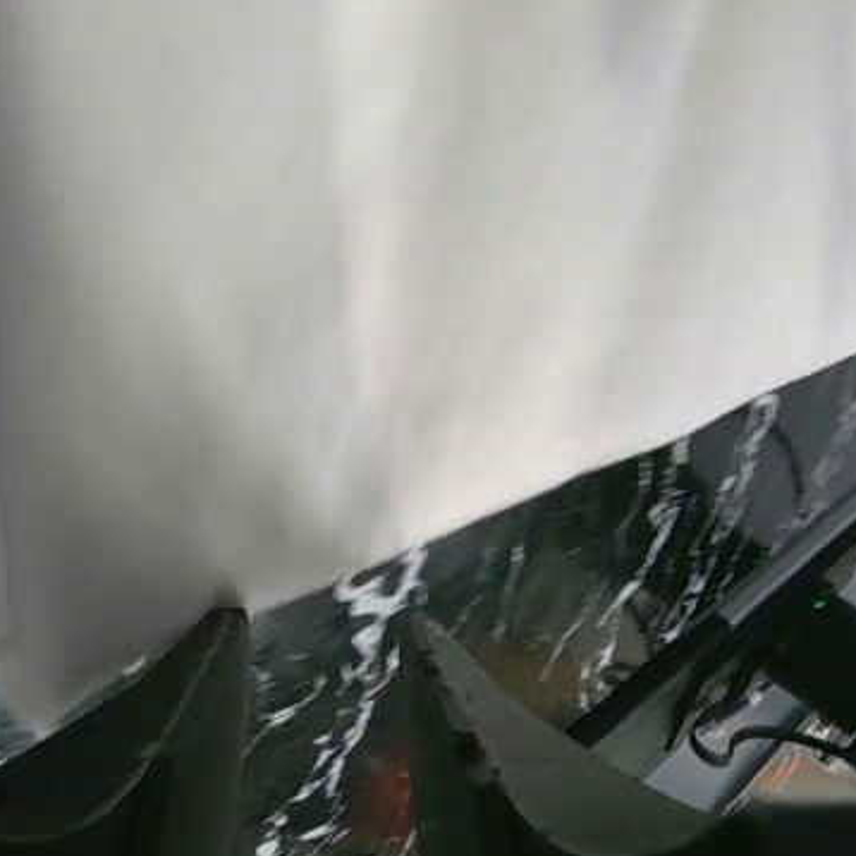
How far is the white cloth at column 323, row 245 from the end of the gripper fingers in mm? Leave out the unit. 61
